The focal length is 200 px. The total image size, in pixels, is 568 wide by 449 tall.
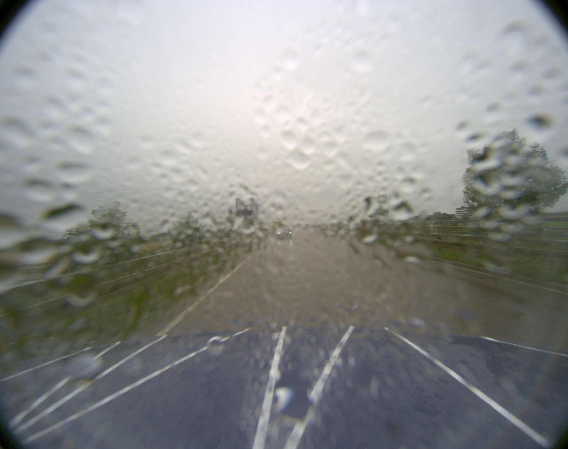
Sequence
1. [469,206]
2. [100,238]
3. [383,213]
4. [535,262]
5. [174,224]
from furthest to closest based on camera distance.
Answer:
[383,213], [174,224], [469,206], [100,238], [535,262]

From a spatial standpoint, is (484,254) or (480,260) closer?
(484,254)

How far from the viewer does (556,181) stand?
1061 centimetres

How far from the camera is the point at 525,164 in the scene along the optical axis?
1086cm

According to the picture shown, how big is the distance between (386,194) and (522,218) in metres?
20.3

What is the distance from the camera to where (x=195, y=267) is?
249 inches

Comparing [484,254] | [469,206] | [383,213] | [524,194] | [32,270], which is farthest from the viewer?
[32,270]

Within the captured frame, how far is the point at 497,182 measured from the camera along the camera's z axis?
464 inches

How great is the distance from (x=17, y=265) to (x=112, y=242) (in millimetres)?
98144

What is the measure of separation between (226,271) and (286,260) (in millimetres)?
3005

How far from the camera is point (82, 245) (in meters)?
8.57

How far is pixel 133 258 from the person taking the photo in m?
9.80

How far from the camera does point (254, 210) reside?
26605 mm

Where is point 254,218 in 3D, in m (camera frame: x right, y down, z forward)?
(-4.11, -1.12, 26.61)

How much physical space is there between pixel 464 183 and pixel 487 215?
108 inches

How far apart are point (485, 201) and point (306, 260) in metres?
13.4

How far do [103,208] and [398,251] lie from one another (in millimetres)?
14888

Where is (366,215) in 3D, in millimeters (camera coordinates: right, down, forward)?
(13564, -1911, 33230)

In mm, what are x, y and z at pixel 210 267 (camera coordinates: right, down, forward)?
(-2854, 1543, 7613)

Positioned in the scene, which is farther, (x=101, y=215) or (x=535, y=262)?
(x=101, y=215)

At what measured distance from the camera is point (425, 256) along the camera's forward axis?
8.50m

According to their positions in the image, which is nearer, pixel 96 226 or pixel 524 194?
pixel 96 226

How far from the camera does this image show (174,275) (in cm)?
516
